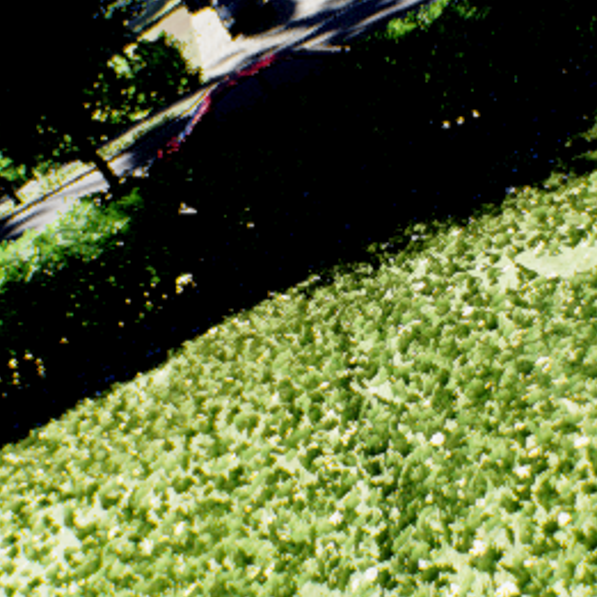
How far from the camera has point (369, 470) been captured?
4.47m

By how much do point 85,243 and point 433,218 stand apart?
4074mm

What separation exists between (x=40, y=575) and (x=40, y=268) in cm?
408

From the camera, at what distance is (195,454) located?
19.6ft

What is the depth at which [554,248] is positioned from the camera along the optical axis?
5.45 m

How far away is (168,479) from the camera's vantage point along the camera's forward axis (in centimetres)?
598

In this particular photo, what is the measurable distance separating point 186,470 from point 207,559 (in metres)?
1.22

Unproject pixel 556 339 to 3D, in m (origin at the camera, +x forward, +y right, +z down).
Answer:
(4.52, 1.66, 0.26)

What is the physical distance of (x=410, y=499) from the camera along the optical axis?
404cm

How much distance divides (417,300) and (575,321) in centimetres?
173

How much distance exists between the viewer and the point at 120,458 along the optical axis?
6.84 m

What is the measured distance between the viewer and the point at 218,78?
23927 mm

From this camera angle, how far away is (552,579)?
3.01m

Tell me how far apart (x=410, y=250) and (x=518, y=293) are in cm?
202

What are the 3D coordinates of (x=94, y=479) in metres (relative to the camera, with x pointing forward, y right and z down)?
(6.83, -1.74, 1.57)

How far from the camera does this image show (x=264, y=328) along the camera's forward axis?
301 inches

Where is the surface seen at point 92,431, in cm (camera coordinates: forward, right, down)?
(793, -205, 133)

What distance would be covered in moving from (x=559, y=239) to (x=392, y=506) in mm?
2708
